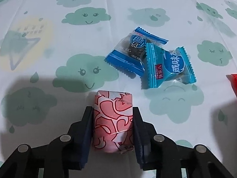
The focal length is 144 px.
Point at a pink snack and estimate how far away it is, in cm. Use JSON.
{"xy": [113, 122], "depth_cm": 10.0}
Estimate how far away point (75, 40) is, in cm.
16.7
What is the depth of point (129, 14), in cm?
19.2
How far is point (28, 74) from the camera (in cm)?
14.5
